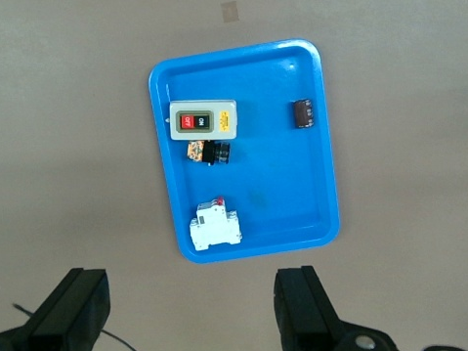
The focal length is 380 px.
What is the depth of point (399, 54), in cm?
58.9
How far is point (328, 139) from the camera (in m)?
0.58
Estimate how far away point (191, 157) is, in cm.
59.4
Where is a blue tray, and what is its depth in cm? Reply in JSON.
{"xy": [276, 180], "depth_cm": 62.5}
